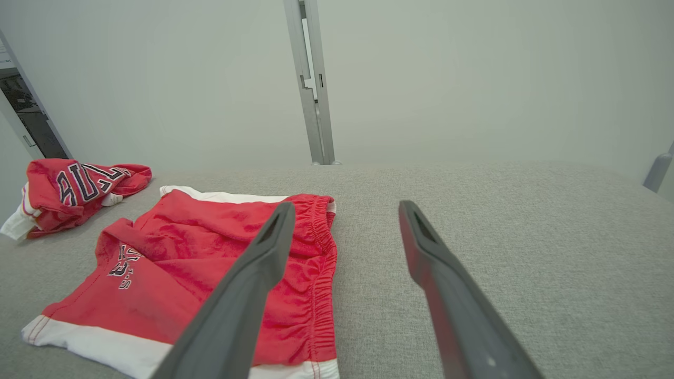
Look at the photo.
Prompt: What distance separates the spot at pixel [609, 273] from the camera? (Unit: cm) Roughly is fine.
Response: 22 cm

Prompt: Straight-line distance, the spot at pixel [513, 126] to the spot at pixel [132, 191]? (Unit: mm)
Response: 907 mm

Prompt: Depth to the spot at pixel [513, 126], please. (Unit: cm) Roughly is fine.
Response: 70 cm

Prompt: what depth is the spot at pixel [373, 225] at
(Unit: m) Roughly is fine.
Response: 0.31 m

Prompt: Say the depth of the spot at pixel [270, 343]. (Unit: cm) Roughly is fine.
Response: 18 cm

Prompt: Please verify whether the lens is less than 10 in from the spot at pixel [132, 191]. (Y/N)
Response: N

